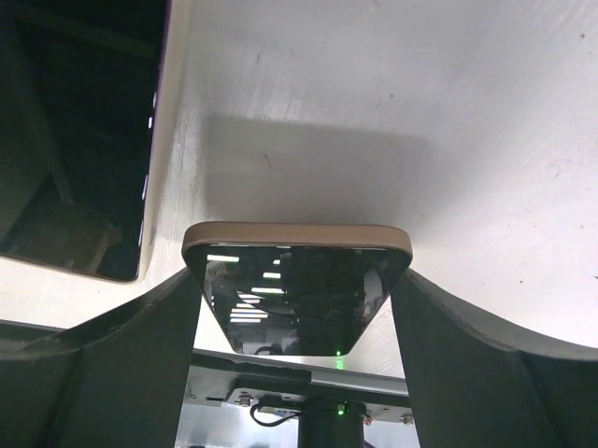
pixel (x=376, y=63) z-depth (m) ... 0.093
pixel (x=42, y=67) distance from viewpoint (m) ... 0.086
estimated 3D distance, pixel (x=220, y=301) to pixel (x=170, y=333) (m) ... 0.040
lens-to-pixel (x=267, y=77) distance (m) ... 0.097
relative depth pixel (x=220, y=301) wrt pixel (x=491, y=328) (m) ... 0.065
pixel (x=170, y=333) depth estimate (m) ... 0.107
